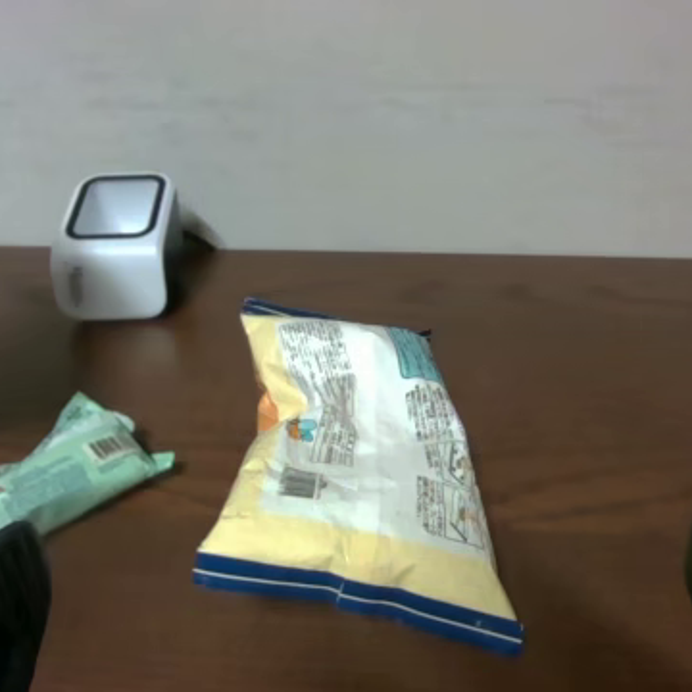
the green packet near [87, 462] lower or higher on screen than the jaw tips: Higher.
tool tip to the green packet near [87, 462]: 10.3 inches.
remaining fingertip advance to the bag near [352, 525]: 4.9 inches.
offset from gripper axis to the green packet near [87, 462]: 5.4 inches to the left; 4.6 inches down.
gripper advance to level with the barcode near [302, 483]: 5.7 inches.
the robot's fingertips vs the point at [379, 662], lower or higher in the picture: Higher.
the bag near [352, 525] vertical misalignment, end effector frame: 3.8 inches down.
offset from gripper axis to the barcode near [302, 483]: 0.9 inches to the left; 3.7 inches down.
